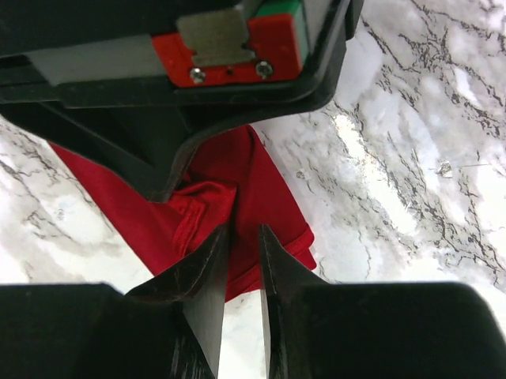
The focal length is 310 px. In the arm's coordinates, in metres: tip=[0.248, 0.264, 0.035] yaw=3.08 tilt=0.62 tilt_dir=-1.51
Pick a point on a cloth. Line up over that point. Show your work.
Cloth: pixel (232, 185)
Spot straight below the gripper: (244, 225)
Gap right in the picture ≈ -0.005 m
Gap up in the picture ≈ 0.021 m
Picture right, in the arm's axes = (cos(yaw), sin(yaw)) = (cos(3.08), sin(3.08)) = (-0.998, 0.062)
Picture up, in the arm's axes = (-sin(yaw), cos(yaw)) = (-0.062, -0.998)
Move = gap right · picture right + gap up · picture up = -0.005 · (-0.998, 0.062) + 0.021 · (-0.062, -0.998) = (0.004, -0.021) m
Goal = tip + move = (0.248, 0.264) + (0.004, -0.021) = (0.252, 0.243) m
Distance to move = √(0.004² + (-0.021)²) = 0.021 m
Lined up before the move (within 0.02 m)? 0.021 ≥ 0.02, so no
